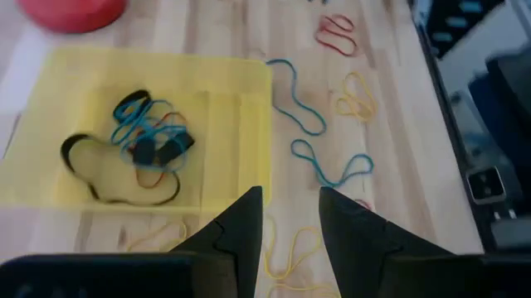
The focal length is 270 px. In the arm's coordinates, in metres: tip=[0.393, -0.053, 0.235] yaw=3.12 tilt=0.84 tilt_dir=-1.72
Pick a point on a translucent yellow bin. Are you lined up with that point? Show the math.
Translucent yellow bin: at (216, 88)
Going straight down, the gripper lands at: (249, 257)
Gap right in the image: about -0.055 m
Gap up in the image: about 0.218 m
Image right, in the arm's axes = (cos(yaw), sin(yaw)) = (cos(3.12), sin(3.12)) = (-1.000, 0.022)
Image up, in the arm's axes = (-sin(yaw), cos(yaw)) = (-0.022, -1.000)
Move = gap right * image right + gap up * image up = -0.055 * (-1.000, 0.022) + 0.218 * (-0.022, -1.000) = (0.050, -0.219) m
New position = tip + move = (0.393, -0.053) + (0.050, -0.219) = (0.443, -0.272) m
Length of the move = sqrt(0.050^2 + (-0.219)^2) = 0.225 m
Lined up (within 0.02 m)? 0.225 >= 0.02, so no
